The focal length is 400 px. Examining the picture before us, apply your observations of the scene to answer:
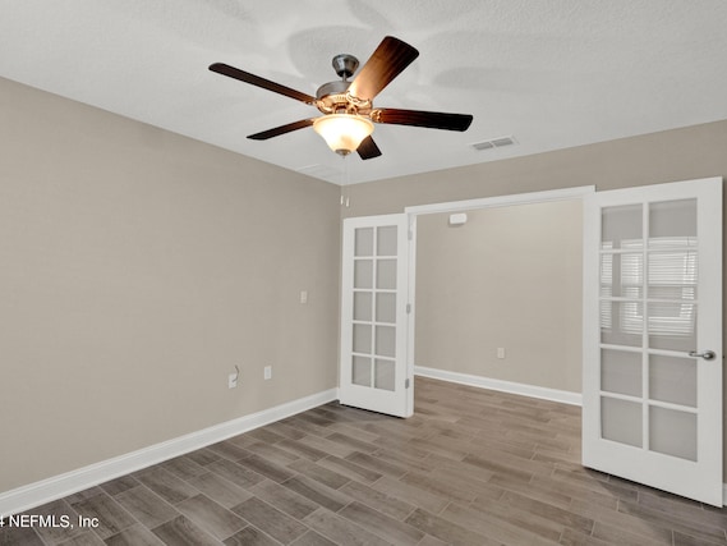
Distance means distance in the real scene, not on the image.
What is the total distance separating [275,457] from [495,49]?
315cm

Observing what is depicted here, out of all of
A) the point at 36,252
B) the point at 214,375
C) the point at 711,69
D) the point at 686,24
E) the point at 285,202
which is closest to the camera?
the point at 686,24

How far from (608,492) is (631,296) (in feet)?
4.46

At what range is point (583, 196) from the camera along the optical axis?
318 centimetres

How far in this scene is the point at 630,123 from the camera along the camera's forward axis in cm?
279

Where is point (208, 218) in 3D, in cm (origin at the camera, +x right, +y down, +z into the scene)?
(-132, -47, 346)

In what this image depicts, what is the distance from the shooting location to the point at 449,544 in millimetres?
2180

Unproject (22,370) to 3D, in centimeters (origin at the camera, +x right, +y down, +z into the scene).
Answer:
(-207, 59, 247)

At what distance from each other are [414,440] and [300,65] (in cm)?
305

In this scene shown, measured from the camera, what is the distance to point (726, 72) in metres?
2.12

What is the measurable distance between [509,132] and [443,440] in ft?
8.65

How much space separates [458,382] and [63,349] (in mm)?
4407

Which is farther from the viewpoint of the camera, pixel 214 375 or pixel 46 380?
pixel 214 375

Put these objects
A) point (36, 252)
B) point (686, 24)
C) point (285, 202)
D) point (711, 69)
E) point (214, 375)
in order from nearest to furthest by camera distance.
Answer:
point (686, 24) < point (711, 69) < point (36, 252) < point (214, 375) < point (285, 202)

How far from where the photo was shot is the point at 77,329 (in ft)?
8.86

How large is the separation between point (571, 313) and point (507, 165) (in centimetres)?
207

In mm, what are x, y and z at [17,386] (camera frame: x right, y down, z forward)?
(-2085, 685, 2446)

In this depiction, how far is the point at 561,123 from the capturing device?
2849mm

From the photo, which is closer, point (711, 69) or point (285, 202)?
point (711, 69)

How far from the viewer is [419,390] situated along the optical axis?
5147 millimetres

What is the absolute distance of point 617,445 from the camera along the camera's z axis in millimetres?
2911

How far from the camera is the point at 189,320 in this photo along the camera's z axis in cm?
334

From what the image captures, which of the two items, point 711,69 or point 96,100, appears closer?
point 711,69
